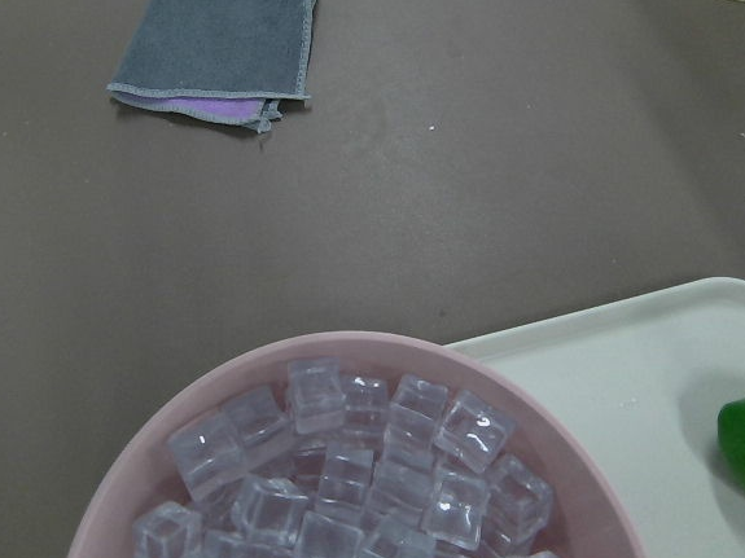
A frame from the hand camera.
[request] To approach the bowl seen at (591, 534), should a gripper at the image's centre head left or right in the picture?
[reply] right
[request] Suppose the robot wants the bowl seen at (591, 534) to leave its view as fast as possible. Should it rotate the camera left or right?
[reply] left
